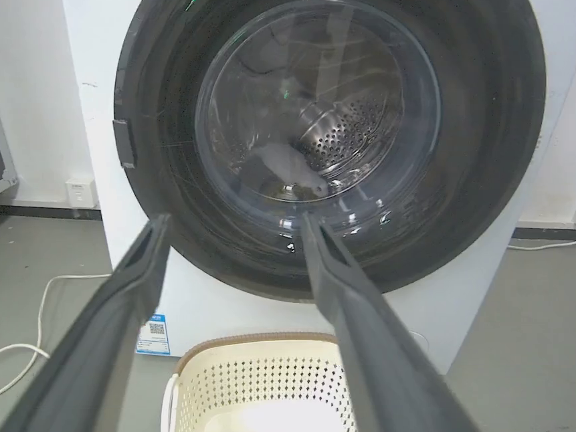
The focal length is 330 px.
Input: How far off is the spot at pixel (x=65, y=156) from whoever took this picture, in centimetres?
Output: Estimated at 98.0 cm.
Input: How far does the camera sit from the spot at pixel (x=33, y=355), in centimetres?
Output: 61.6 cm or so.
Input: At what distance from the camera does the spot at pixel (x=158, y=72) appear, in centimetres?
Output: Maybe 35.5 cm.
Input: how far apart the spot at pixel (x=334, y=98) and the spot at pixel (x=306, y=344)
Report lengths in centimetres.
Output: Best guess: 39.1 cm.
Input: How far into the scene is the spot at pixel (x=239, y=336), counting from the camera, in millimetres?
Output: 536 mm or so.
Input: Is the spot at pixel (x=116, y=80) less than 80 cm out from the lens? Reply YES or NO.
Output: YES
